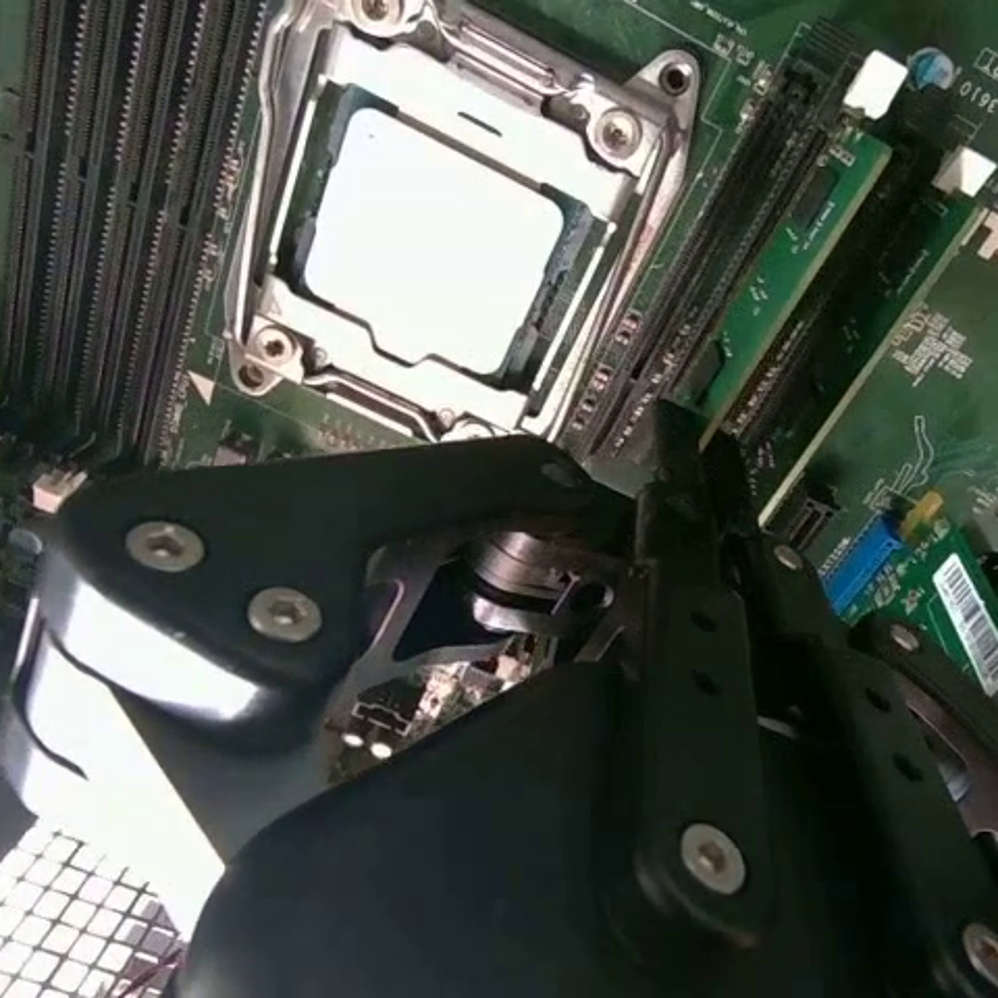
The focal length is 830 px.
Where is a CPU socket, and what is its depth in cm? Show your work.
Position in the image: (464, 196)
Edges: (254, 180), (640, 264)
Size in the image = √((640 - 254)² + (264 - 180)²) = 395 px
True size ≈ 7.6 cm
Distance = focal length × true size / size in the image = 830 × 7.6 / 395 = 16.0 cm
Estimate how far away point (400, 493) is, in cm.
9.7
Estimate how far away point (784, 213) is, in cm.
15.6
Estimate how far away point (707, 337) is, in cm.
16.9
